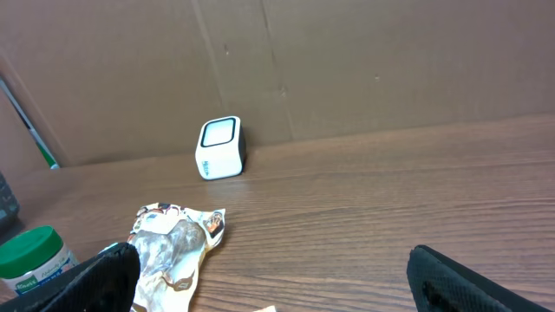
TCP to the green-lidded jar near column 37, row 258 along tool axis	17cm
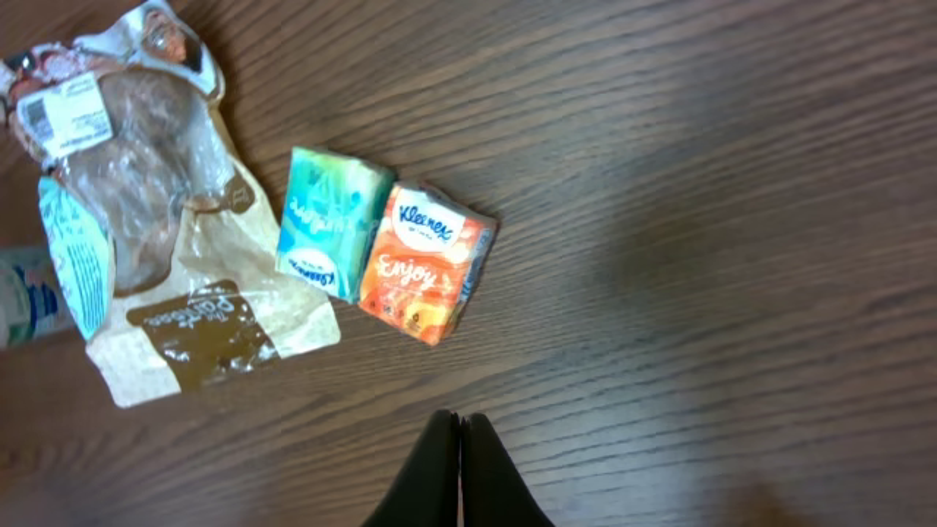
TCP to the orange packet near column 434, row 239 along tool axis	15cm
